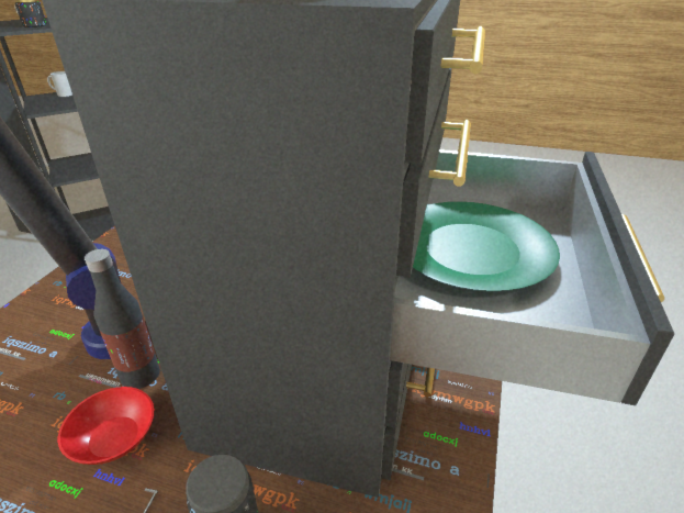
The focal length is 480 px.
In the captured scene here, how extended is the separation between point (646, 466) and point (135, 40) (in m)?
1.579

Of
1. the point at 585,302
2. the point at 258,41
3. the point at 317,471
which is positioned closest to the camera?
the point at 258,41

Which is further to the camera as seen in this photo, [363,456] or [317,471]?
[317,471]

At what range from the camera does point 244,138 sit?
1.182 feet

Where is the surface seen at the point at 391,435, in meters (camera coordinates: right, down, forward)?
(0.057, 0.206, 0.547)

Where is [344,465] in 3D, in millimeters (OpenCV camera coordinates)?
(3, 251, 572)

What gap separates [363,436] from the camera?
530 mm

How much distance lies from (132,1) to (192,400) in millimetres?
432

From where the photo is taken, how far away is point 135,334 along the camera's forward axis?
2.249 ft

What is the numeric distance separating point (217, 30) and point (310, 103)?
77mm

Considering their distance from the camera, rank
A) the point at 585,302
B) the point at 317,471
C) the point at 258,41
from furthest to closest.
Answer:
the point at 317,471
the point at 585,302
the point at 258,41

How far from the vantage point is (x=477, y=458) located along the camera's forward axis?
2.087 feet

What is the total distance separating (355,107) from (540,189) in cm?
49.4

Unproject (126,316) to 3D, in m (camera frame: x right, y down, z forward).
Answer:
(-0.301, 0.084, 0.664)

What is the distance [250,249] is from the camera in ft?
1.378

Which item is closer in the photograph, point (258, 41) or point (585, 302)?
point (258, 41)

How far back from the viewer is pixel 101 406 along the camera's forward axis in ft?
2.250

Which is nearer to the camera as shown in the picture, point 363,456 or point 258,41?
point 258,41

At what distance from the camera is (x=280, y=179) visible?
0.372 metres

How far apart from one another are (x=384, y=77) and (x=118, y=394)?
61.2cm

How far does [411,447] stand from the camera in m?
0.650

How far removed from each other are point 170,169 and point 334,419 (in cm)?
31.4

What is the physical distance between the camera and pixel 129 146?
1.283ft
